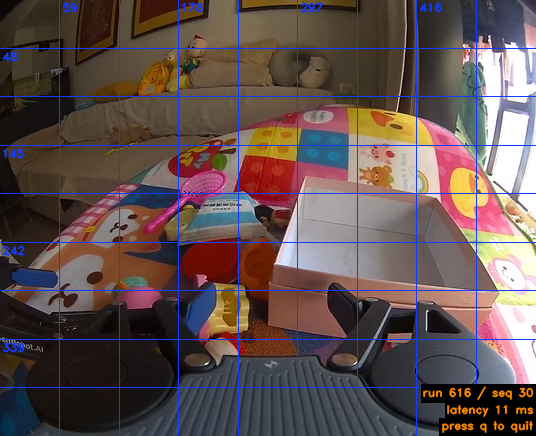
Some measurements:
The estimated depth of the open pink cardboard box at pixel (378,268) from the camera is 0.264 meters.
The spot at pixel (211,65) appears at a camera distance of 1.121 meters.
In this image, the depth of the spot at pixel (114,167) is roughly 0.860 meters.
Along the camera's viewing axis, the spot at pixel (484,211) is 0.382 meters out.
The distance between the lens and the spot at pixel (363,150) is 0.451 meters.
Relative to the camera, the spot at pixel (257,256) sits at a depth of 0.226 meters.
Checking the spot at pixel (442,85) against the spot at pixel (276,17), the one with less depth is the spot at pixel (442,85).
